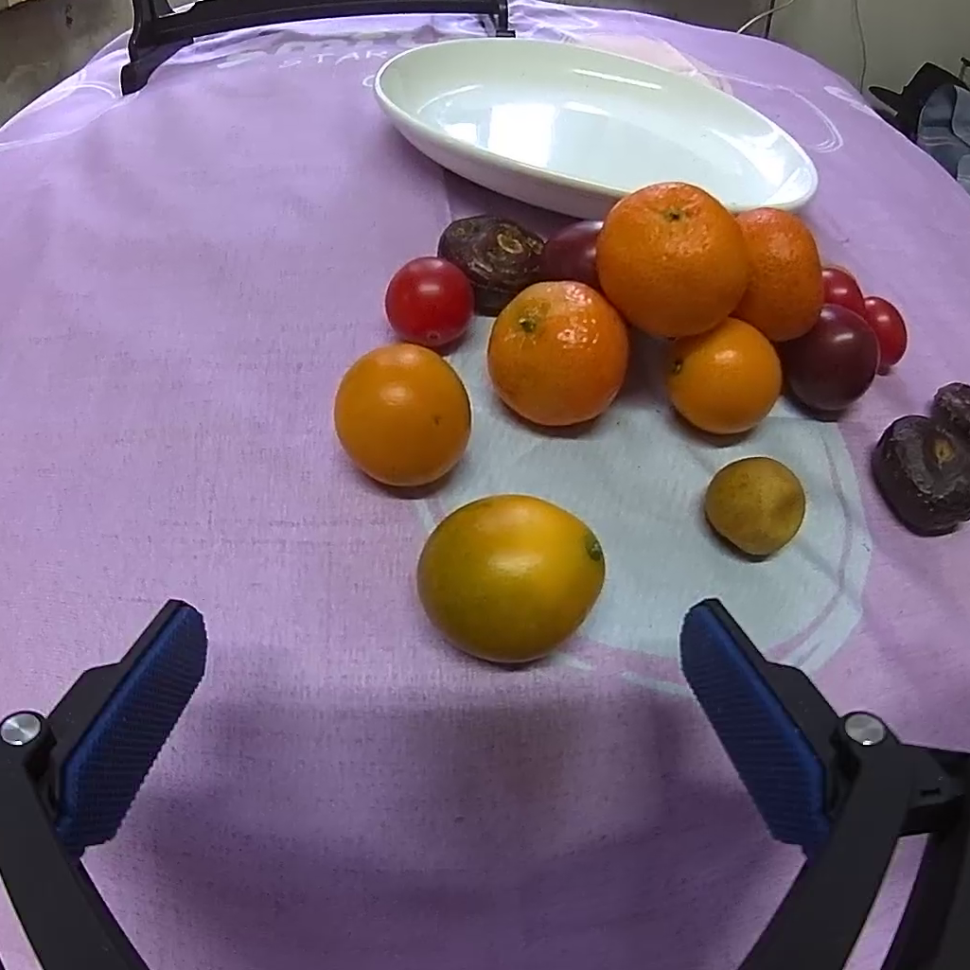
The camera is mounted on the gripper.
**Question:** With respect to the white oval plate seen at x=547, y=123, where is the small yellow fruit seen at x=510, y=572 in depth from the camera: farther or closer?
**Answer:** Closer.

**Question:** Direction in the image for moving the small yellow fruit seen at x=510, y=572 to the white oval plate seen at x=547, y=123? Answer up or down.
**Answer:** Up.

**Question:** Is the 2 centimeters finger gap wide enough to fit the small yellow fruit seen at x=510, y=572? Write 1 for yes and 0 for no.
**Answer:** 0

